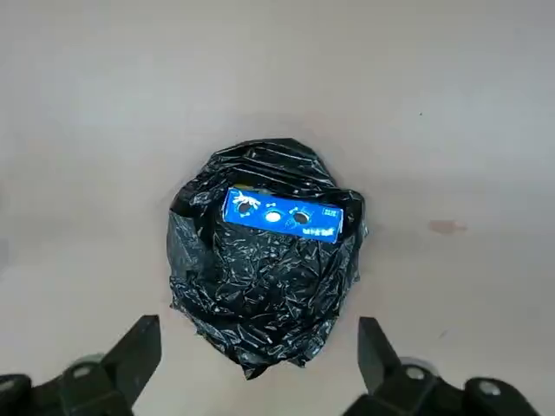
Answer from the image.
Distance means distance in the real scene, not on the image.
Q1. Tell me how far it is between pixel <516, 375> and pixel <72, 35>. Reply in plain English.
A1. My estimate is 96.9 cm.

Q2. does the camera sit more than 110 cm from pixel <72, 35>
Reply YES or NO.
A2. NO

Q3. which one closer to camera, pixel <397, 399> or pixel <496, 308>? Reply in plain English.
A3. Pixel <397, 399> is the nearer one.

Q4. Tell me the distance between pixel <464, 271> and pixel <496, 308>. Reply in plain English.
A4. It comes to 9.6 cm.

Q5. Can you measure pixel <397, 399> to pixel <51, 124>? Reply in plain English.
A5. About 63.6 cm.

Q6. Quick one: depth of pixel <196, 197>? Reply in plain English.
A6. Somewhere near 50.6 cm.

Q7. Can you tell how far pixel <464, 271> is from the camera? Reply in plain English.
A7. About 58.9 cm.

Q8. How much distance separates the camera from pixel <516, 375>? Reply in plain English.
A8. Maybe 63.0 cm.

